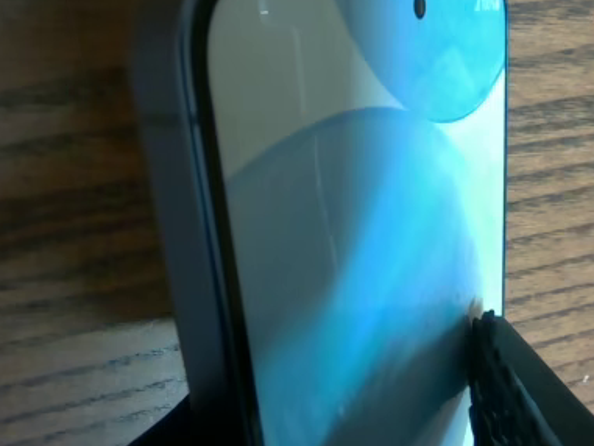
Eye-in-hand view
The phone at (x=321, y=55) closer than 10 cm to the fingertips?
Yes
